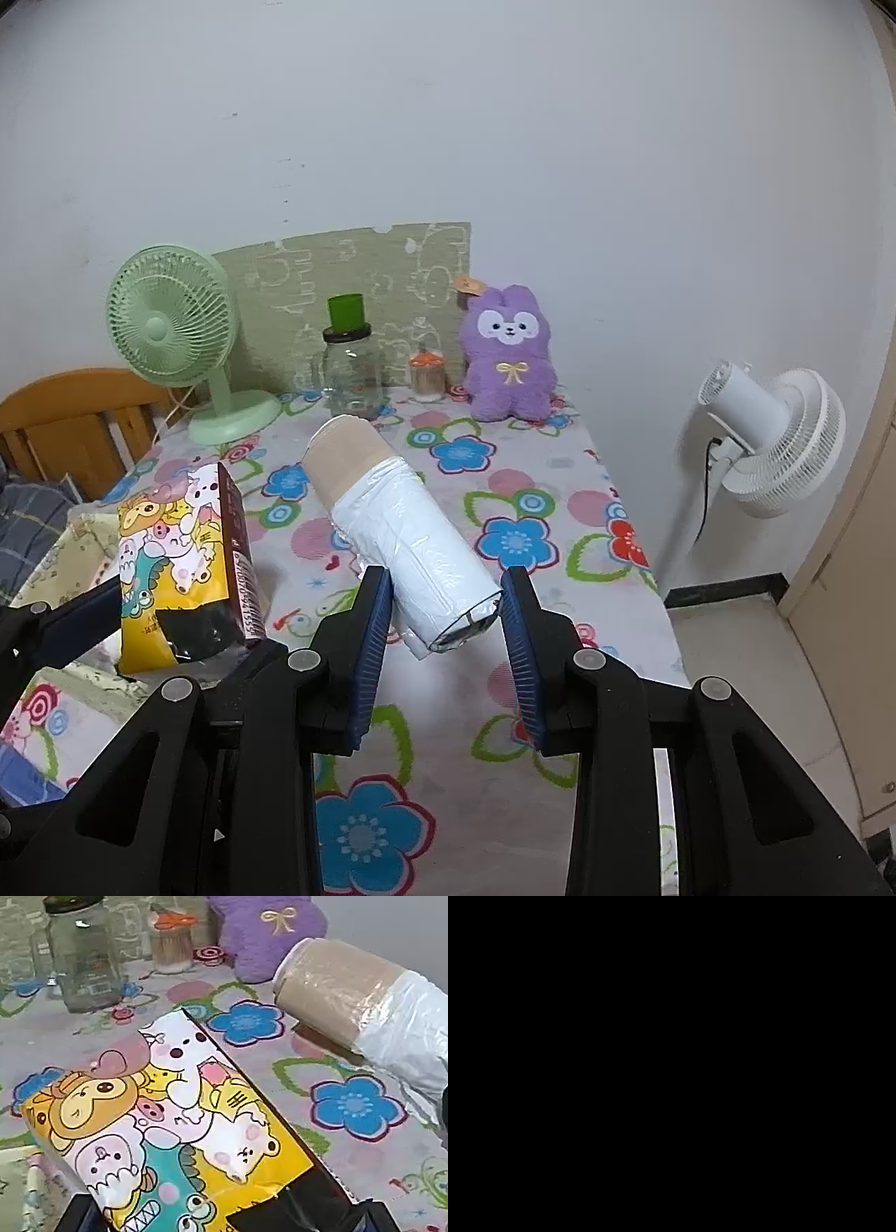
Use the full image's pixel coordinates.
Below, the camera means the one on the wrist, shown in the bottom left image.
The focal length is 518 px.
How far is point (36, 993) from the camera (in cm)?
67.3
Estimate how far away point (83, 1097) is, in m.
0.12
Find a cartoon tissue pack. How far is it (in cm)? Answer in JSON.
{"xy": [186, 1157], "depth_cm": 10.7}
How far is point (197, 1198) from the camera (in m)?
0.10
